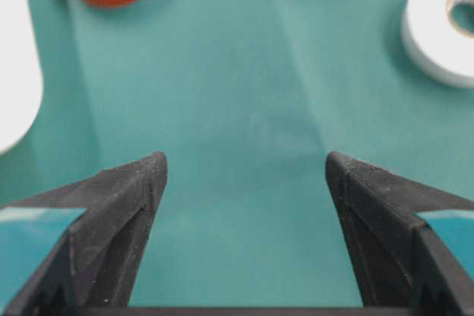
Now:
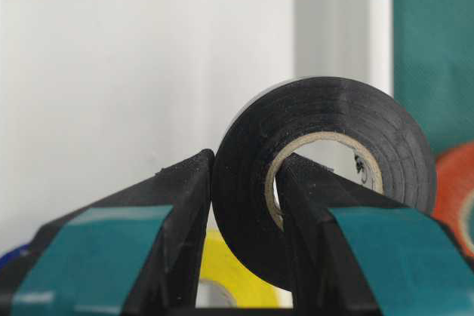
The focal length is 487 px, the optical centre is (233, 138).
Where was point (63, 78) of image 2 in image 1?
out of view
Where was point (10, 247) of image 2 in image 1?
out of view
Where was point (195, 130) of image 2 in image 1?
out of view
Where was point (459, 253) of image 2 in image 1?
on the gripper
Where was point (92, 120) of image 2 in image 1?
out of view
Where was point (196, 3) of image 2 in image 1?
out of view
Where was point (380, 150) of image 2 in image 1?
out of view
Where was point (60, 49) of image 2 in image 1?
out of view
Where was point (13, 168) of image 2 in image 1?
out of view
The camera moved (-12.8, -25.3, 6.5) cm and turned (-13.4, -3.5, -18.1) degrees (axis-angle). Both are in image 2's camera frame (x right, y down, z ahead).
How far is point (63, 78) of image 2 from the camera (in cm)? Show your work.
Same point in image 1: out of view, so can't triangulate
Depth by eye ≈ 26.0 cm
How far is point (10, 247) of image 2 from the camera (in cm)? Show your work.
Same point in image 1: out of view, so can't triangulate
Depth by eye ≈ 25.7 cm
